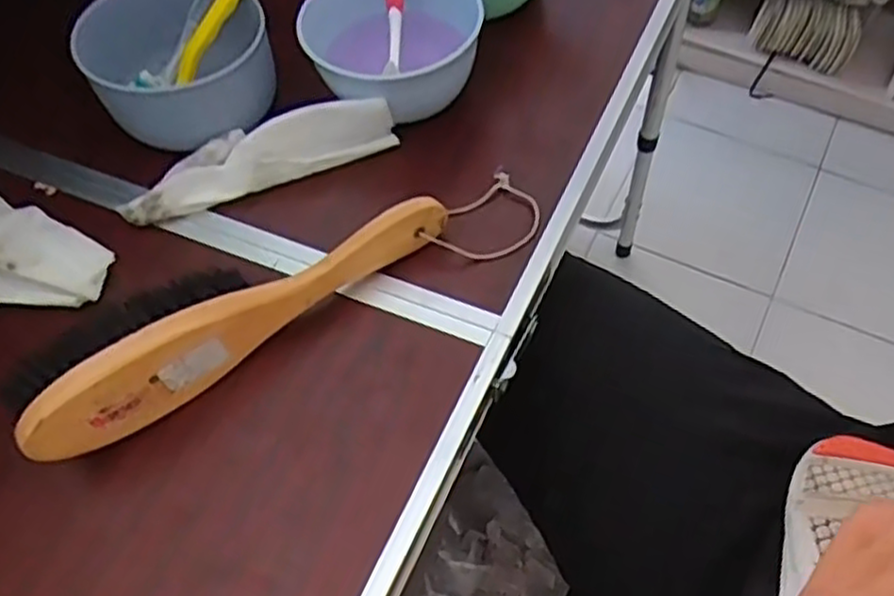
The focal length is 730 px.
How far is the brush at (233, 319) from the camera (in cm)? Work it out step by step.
Edges: (16, 446), (447, 213)
Physical size parallel to the image plane: about 25.8 cm
Size in the image = sqrt((447 - 16)^2 + (446 - 213)^2) = 490 px
Distance = focal length * physical size / size in the image = 730 * 25.8 / 490 = 38.4 cm
